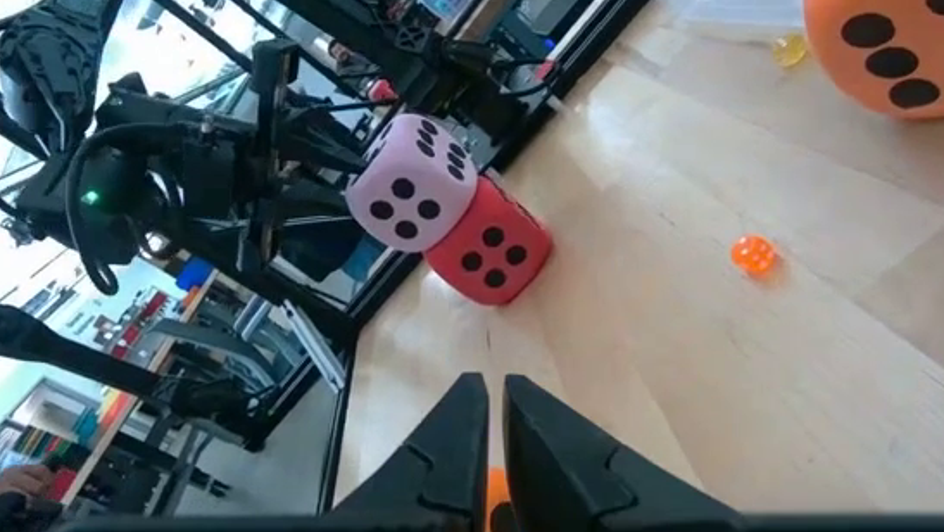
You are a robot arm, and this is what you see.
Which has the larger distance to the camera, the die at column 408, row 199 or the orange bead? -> The die, I'd say.
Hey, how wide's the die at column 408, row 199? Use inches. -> Maybe 3.4 inches.
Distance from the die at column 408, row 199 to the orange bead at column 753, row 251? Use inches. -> Roughly 9.6 inches in a straight line.
